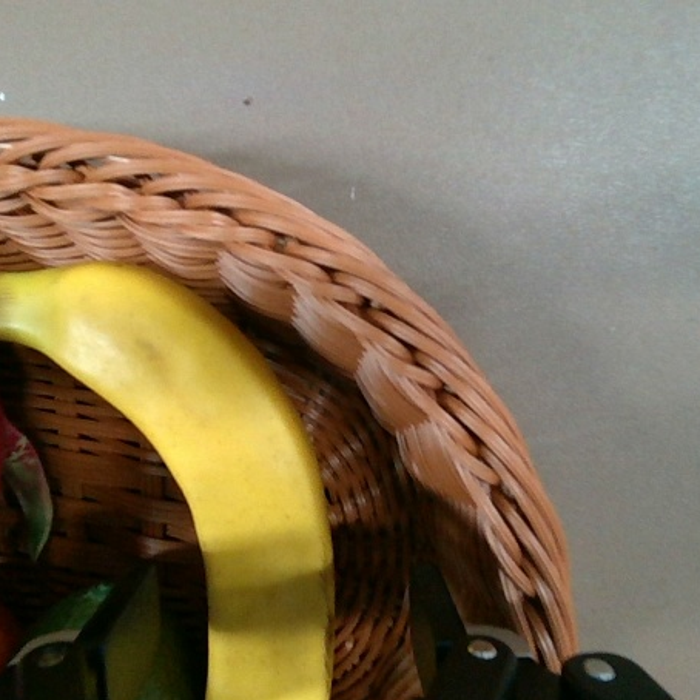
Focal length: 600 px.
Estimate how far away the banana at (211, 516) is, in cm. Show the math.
Actual span ≈ 13.5 cm
Opposite edges: (47, 270), (329, 692)
Span in pixels = √((329 - 47)² + (692 - 270)²) = 508 px
Depth = focal length · actual span / span in pixels = 600 · 13.5 / 508 = 15.9 cm
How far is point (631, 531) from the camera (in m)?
0.19
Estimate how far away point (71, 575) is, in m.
0.21
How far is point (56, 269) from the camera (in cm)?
15.6
